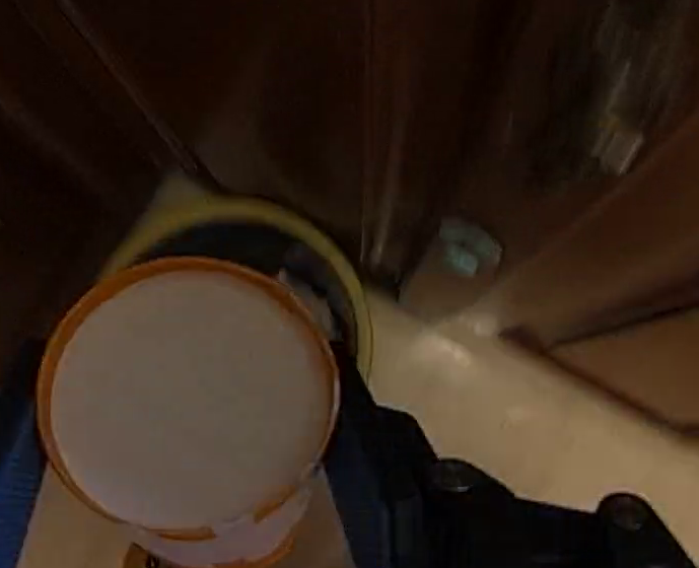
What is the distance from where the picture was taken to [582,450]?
2.212 ft

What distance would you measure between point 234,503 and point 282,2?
0.160 meters

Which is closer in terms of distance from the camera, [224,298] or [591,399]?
[224,298]

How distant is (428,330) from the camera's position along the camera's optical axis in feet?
2.240

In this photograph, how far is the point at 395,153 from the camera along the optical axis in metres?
0.269

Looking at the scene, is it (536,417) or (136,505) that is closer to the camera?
(136,505)

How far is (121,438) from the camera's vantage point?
0.316 feet

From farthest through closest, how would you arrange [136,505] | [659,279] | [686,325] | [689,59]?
[686,325] > [659,279] > [689,59] > [136,505]

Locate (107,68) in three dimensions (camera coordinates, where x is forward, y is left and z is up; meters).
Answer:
(0.389, 0.165, 0.149)

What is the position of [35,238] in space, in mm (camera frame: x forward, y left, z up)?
(524, 290, 38)

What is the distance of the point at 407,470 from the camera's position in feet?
0.300

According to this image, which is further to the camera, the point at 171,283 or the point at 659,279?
the point at 659,279

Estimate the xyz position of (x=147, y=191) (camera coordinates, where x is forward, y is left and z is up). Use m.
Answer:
(0.680, 0.230, 0.105)

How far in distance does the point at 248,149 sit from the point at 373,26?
0.238 meters

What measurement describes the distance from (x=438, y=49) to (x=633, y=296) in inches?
8.15

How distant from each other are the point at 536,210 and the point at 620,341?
221 mm

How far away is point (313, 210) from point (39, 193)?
24.4cm

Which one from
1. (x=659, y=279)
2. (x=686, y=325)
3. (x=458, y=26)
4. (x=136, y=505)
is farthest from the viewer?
(x=686, y=325)

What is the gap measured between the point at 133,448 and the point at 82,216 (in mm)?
545

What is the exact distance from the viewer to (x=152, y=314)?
0.350ft

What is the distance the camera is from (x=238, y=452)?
0.324 ft

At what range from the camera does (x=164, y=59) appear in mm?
311

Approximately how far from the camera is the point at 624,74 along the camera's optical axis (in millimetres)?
134
